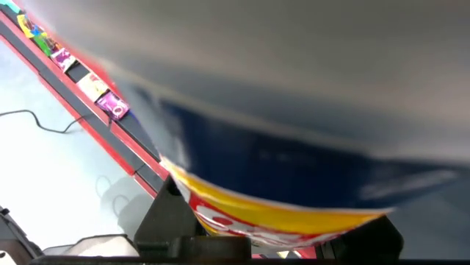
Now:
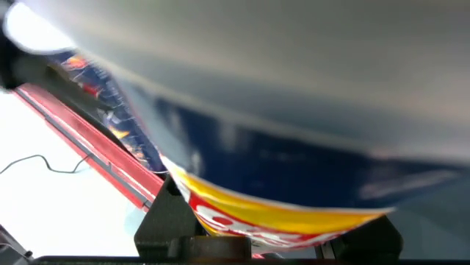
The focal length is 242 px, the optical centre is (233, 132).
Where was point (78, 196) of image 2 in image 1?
[68, 157]
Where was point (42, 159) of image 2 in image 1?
[31, 115]
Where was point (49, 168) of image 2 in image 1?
[39, 126]
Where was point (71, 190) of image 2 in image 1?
[60, 150]
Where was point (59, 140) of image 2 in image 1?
[51, 98]
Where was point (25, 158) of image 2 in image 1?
[13, 112]
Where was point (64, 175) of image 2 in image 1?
[55, 135]
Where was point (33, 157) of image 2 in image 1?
[21, 111]
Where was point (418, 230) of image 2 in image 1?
[425, 196]
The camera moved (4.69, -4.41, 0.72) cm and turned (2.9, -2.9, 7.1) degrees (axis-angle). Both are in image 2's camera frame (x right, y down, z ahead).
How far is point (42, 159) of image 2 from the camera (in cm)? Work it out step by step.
In image 1: (31, 115)
Lens distortion: small
Corrected for the turn = (31, 115) rotated by (-2.9, 2.9, -7.1) degrees = (51, 151)
Disparity in x = 51 - 42 = 9 px, too small to triangulate
Depth by eye ≈ 134.8 cm
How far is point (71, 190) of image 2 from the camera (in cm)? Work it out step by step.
In image 1: (60, 150)
Lens distortion: small
Corrected for the turn = (60, 150) rotated by (-2.9, 2.9, -7.1) degrees = (81, 182)
Disparity in x = 81 - 71 = 10 px
Pixels from centre = 81 - 233 = -152 px
Depth = (focal length · move right - pixels from centre · move ahead) / disparity = (242 · 4.69 - (-152) · 0.72) / 10 = (1134.98 - (-109.44)) / 10 = 1244.42 / 10 = 124.4 cm
